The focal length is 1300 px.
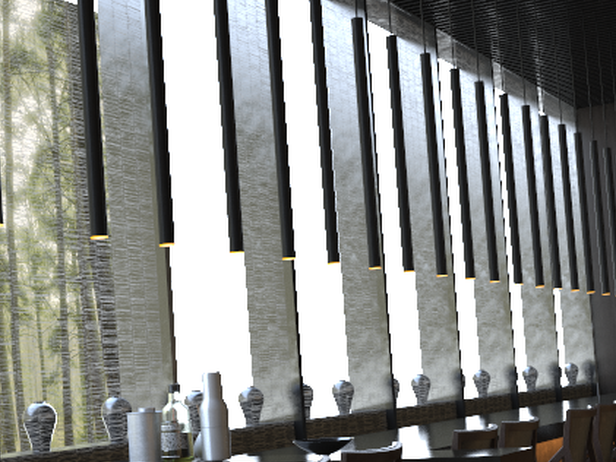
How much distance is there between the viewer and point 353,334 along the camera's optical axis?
9122mm

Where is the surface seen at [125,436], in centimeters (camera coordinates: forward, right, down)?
(646, -92, 104)

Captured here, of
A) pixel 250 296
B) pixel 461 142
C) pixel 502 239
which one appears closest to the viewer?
pixel 461 142

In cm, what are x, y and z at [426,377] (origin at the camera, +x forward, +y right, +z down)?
(1030, 93, 117)

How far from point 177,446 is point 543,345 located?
8869 millimetres

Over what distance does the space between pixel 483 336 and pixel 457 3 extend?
3.00 m

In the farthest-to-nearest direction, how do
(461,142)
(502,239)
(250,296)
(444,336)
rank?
(502,239) > (444,336) > (250,296) > (461,142)

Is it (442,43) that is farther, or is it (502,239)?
(502,239)

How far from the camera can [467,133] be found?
11.9 m

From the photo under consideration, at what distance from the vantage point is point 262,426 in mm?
7793

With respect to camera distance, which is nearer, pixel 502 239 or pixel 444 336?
pixel 444 336

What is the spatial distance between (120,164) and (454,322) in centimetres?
484

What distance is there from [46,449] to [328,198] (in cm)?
177

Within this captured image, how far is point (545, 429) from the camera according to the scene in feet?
24.4

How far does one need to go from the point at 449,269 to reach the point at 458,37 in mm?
2128

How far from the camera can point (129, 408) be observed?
6.58 metres

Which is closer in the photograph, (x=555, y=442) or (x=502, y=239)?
(x=555, y=442)

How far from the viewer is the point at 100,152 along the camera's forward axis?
14.3ft

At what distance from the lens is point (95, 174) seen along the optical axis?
4351mm

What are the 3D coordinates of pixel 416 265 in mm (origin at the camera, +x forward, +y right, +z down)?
(10359, 853, 277)

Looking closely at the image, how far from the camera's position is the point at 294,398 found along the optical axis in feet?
26.8

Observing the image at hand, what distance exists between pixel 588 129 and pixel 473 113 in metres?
3.07

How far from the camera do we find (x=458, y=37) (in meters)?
11.6
